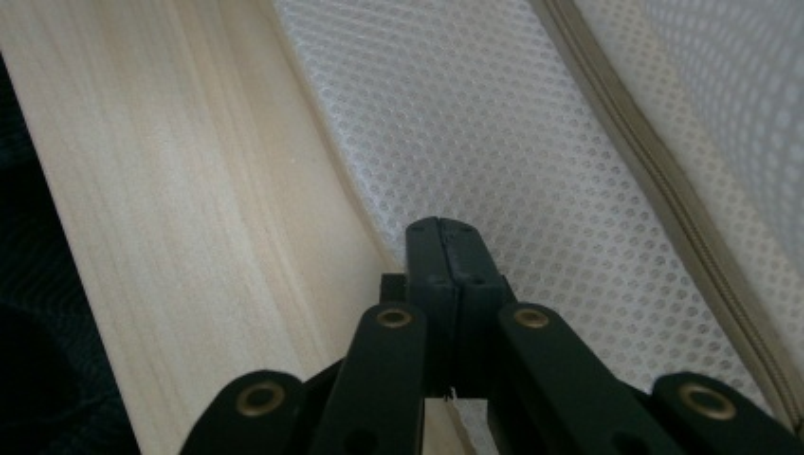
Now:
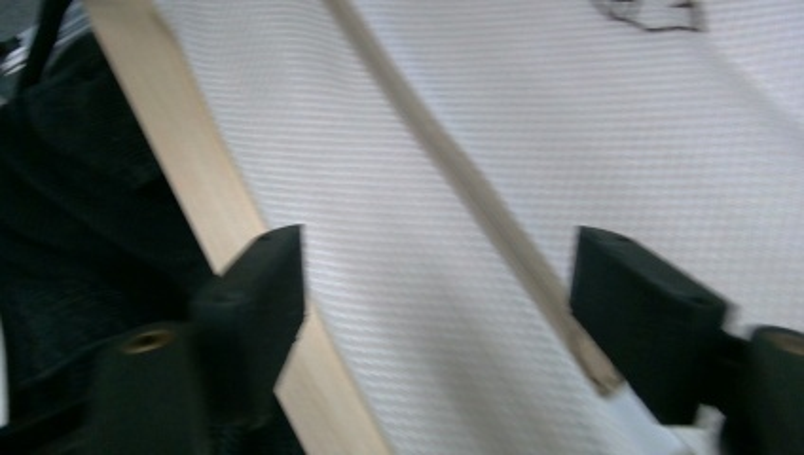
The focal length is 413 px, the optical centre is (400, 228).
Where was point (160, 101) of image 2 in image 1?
[55, 50]
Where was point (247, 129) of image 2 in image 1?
[207, 135]
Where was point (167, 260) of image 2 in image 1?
[38, 316]
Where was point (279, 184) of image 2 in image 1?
[251, 241]
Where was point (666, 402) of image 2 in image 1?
on the gripper
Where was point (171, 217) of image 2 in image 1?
[54, 247]
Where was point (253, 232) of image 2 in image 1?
[194, 315]
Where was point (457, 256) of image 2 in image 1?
hidden
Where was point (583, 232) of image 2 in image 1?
on the gripper
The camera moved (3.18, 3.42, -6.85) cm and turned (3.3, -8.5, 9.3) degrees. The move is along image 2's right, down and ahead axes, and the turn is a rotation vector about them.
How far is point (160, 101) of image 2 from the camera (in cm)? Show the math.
In image 1: (55, 50)
Lens distortion: small
With the camera's turn undone = (55, 50) rotated by (-3.3, 8.5, -9.3) degrees = (134, 140)
Disparity in y = 140 - 101 = 39 px
Pixels from centre = 140 - 228 = -88 px
Depth = (focal length * move down - pixels from centre * move ahead) / disparity = (413 * 3.42 - (-88) * (-6.85)) / 39 = (1412.46 - 602.8) / 39 = 809.66 / 39 = 20.8 cm
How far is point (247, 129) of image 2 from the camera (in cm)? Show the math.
In image 1: (207, 135)
Lens distortion: small
With the camera's turn undone = (207, 135) rotated by (-3.3, 8.5, -9.3) degrees = (269, 190)
Disparity in y = 190 - 129 = 61 px
Pixels from centre = 190 - 228 = -38 px
Depth = (focal length * move down - pixels from centre * move ahead) / disparity = (413 * 3.42 - (-38) * (-6.85)) / 61 = (1412.46 - 260.3) / 61 = 1152.16 / 61 = 18.9 cm
